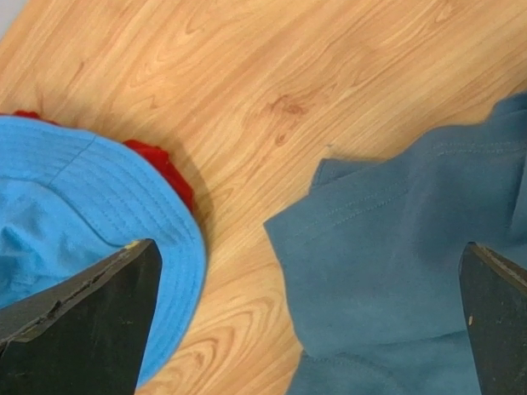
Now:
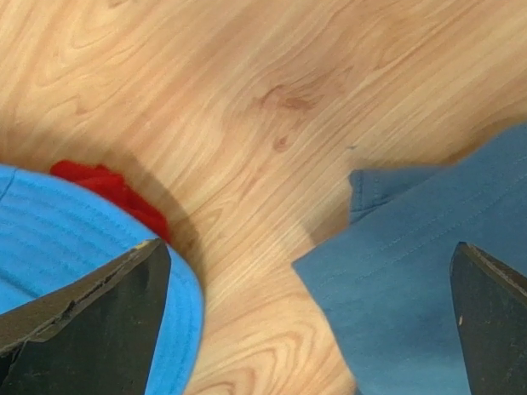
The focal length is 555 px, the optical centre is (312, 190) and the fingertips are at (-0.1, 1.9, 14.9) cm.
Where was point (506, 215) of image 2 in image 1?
[414, 192]
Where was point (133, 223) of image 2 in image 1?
[163, 183]
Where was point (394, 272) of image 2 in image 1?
[333, 236]
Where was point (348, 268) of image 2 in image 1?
[302, 231]
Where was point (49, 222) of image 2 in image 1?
[106, 170]
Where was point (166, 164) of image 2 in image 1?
[201, 150]
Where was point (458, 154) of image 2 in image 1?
[401, 153]
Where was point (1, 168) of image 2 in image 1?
[88, 133]
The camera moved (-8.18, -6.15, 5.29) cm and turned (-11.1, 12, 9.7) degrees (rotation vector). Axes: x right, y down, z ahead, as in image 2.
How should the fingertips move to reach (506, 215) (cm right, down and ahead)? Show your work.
In image 1: (414, 192)
Lens distortion: small
Without the rotation = (414, 192) rotated by (11.1, -12, -9.7) degrees = (287, 77)
Shift in x = 287 - 506 = -219 px
Pixels from centre = 287 - 312 = -25 px
Depth = (focal length × move right - pixels from centre × move ahead) / shift = (555 × (-8.18) - (-25) × 5.29) / (-219) = (-4539.9 - (-132.25)) / (-219) = -4407.65 / (-219) = 20.1 cm
Right of the camera = (x - centre x) × depth / focal length = (506 - 312) × 20.1 / 555 = 7.0 cm
Down from the camera = (y - centre y) × depth / focal length = (215 - 190) × 20.1 / 555 = 0.9 cm
Offset = (right, down, depth) - fingertips = (7.0, 0.9, 20.1) - (-0.1, 1.9, 14.9) = (7.1, -1.0, 5.2) cm
Between the fingers? no
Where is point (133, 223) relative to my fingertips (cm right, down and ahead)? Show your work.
In image 1: (163, 183)
Lens distortion: small
Without the rotation = (163, 183) rotated by (11.1, -12, -9.7) degrees = (16, 107)
Shift in x = 16 - 133 = -117 px
Pixels from centre = 16 - 312 = -296 px
Depth = (focal length × move right - pixels from centre × move ahead) / shift = (555 × (-8.18) - (-296) × 5.29) / (-117) = (-4539.9 - (-1565.84)) / (-117) = -2974.06 / (-117) = 25.4 cm
Right of the camera = (x - centre x) × depth / focal length = (133 - 312) × 25.4 / 555 = -8.2 cm
Down from the camera = (y - centre y) × depth / focal length = (223 - 190) × 25.4 / 555 = 1.5 cm
Offset = (right, down, depth) - fingertips = (-8.2, 1.5, 25.4) - (-0.1, 1.9, 14.9) = (-8.1, -0.4, 10.5) cm
Between the fingers? no
